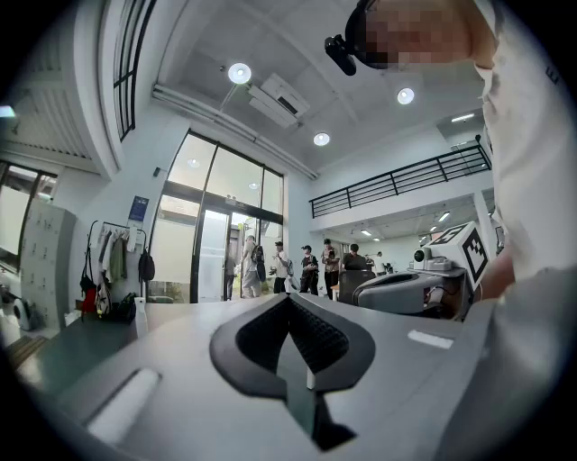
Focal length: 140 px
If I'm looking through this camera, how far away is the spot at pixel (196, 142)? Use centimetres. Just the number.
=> 284.6
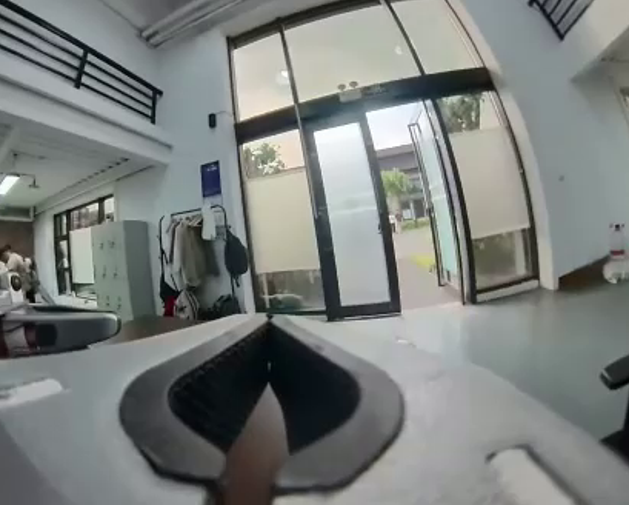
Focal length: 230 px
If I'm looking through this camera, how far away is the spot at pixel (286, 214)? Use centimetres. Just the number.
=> 280.7
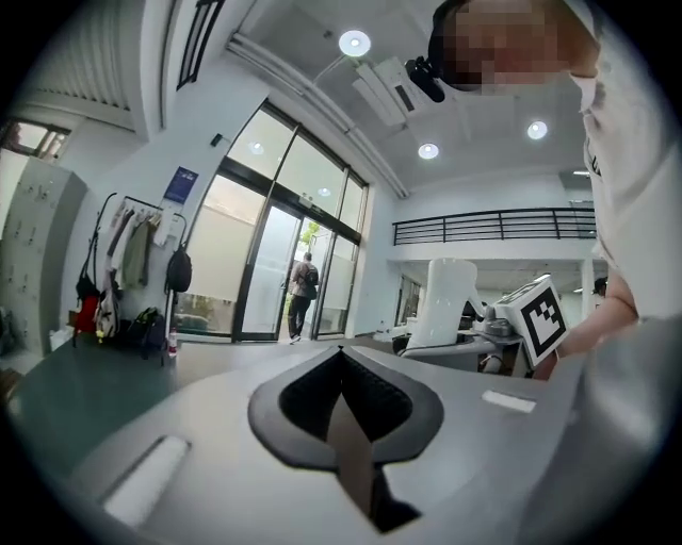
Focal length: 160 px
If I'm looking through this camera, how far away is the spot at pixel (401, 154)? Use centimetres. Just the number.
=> 408.2
